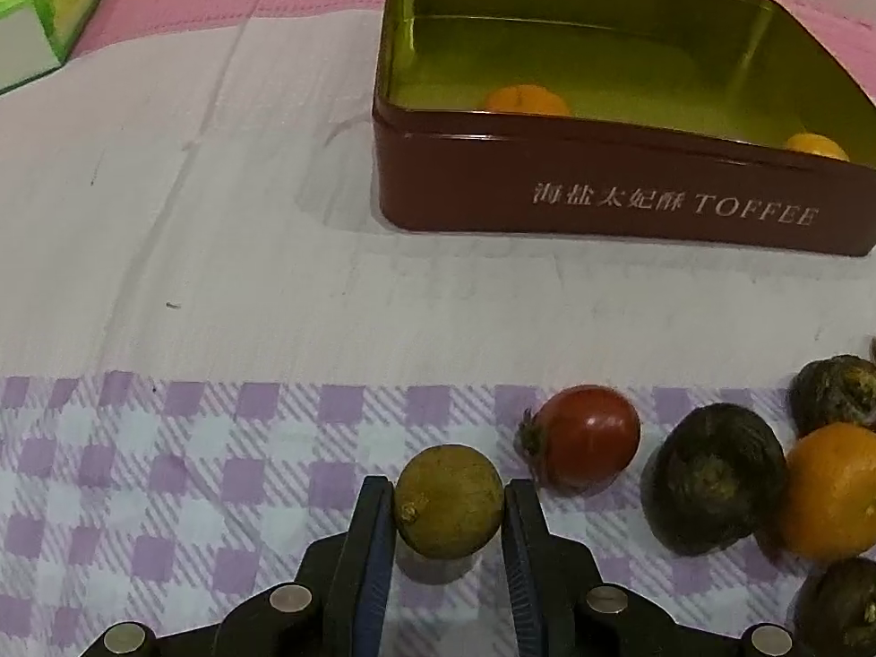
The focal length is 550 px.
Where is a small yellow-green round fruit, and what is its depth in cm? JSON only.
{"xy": [450, 488], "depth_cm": 11.1}
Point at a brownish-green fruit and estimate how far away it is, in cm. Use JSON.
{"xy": [843, 610], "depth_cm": 11.1}
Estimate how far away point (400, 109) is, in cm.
15.7
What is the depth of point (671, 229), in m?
0.20
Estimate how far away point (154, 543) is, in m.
0.14
